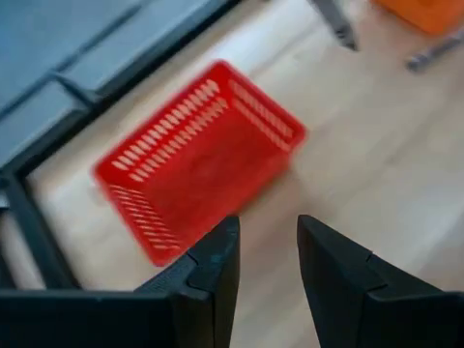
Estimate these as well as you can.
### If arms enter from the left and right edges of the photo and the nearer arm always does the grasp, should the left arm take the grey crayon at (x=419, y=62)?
no

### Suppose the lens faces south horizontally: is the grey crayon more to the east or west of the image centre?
west

